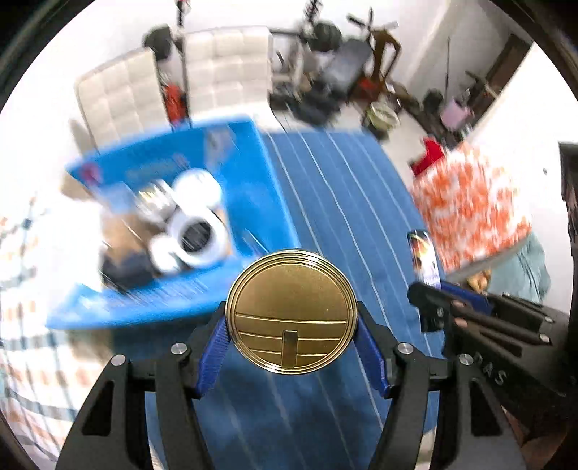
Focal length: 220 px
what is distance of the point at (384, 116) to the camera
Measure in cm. roughly 155.1 centimeters
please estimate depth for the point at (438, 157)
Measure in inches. roughly 50.7 inches
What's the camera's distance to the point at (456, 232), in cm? roughly 64.0 centimeters
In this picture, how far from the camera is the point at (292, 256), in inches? roughly 4.3 inches
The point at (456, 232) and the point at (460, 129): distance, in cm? roughly 224.5 centimeters
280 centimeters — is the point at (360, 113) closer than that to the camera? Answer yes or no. yes
